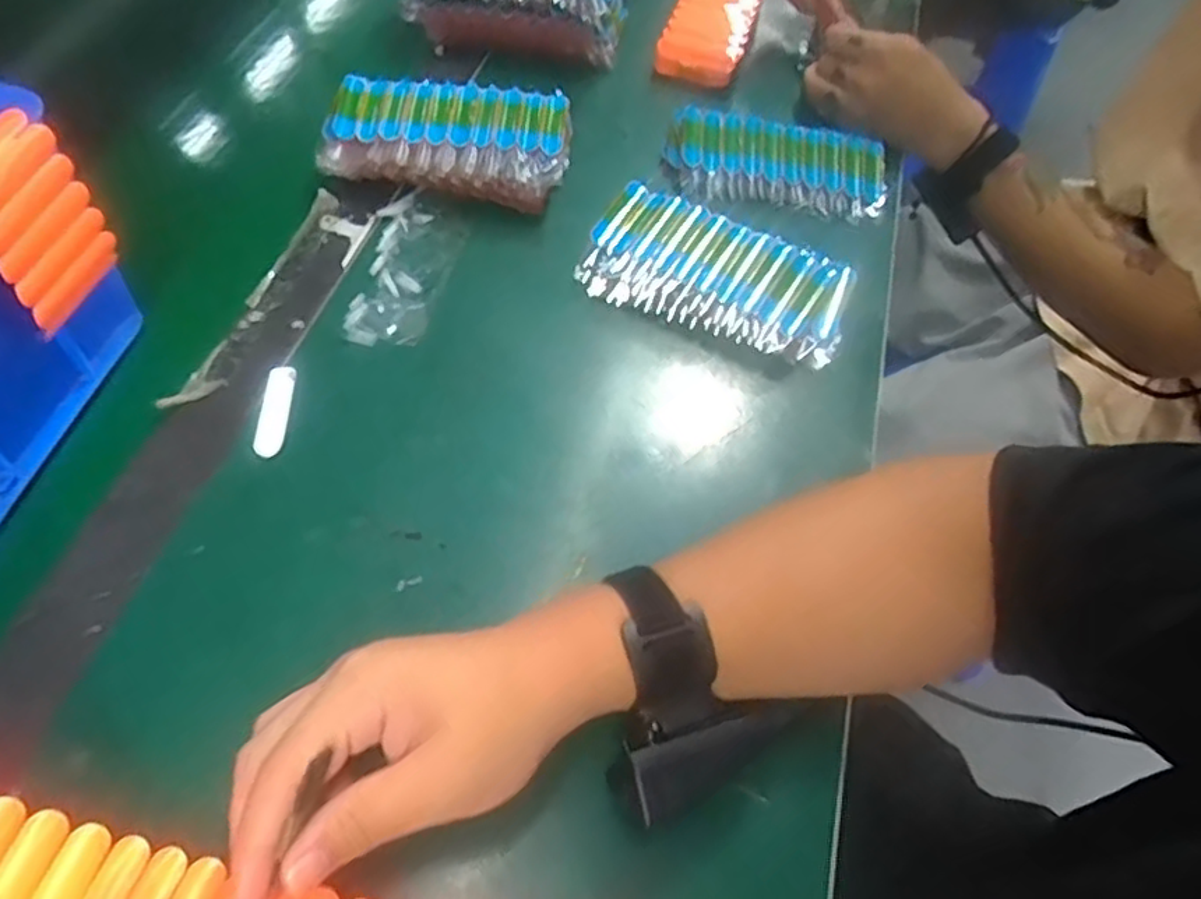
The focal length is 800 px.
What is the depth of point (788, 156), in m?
0.584
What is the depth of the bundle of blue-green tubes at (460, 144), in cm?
55.6
